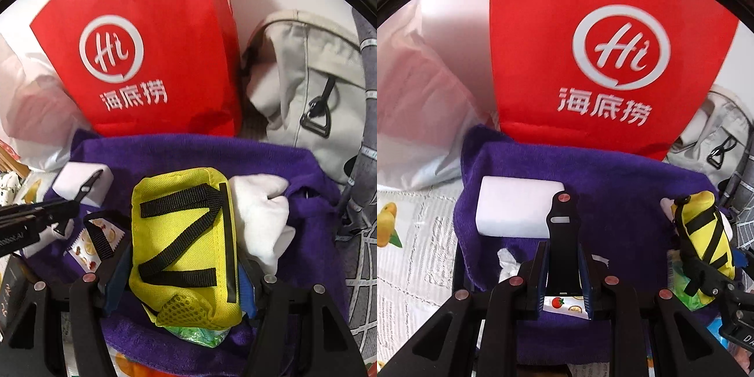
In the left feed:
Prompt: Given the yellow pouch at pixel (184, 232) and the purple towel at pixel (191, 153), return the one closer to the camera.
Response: the yellow pouch

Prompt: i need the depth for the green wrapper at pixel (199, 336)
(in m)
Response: 0.092m

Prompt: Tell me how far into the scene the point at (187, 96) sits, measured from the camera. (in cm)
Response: 16.7cm

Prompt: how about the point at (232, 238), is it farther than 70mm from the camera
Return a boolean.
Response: true

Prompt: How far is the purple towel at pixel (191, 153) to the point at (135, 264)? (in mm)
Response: 144mm

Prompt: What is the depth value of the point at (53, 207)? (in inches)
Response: 5.1in

